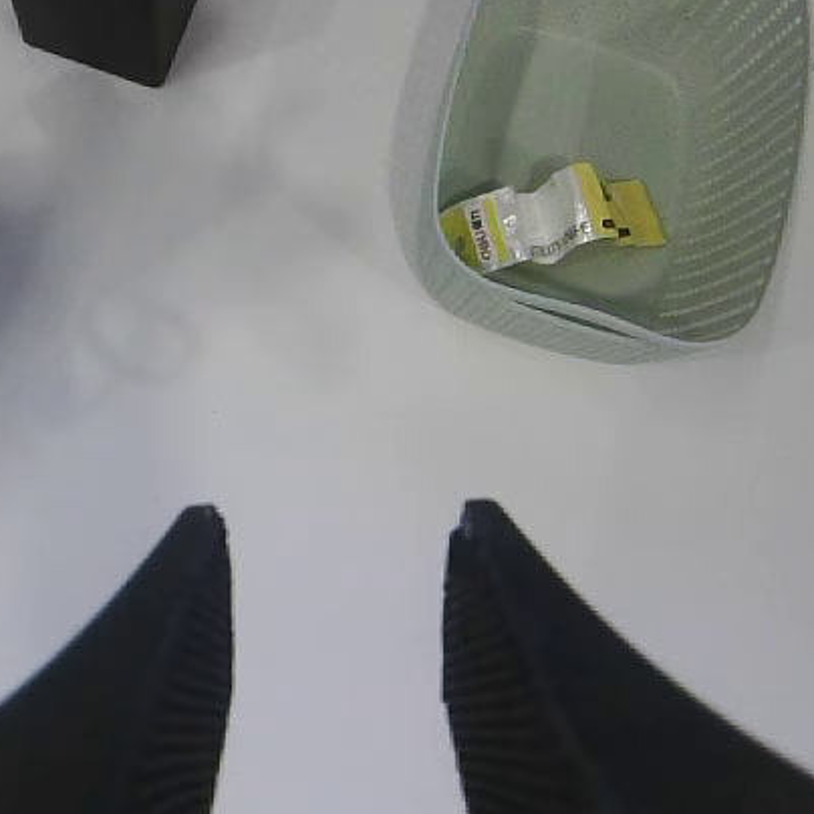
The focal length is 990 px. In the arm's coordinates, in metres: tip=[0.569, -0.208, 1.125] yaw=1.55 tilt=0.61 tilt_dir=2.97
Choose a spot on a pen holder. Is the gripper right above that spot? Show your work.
Pen holder: pixel (105, 9)
Spot straight below the gripper: (242, 511)
Offset right in the image ~ -0.064 m
Offset up in the image ~ 0.225 m
Image right, in the arm's axes = (cos(yaw), sin(yaw)) = (cos(1.55), sin(1.55)) = (0.021, 1.000)
Image up, in the arm's axes = (-sin(yaw), cos(yaw)) = (-1.000, 0.021)
Move = offset right * image right + offset up * image up = -0.064 * (0.021, 1.000) + 0.225 * (-1.000, 0.021) = (-0.226, -0.059) m
New position = tip + move = (0.569, -0.208) + (-0.226, -0.059) = (0.343, -0.267) m
Length of the move = sqrt((-0.226)**2 + (-0.059)**2) = 0.234 m
Lined up (within 0.02 m)? 0.234 >= 0.02, so no
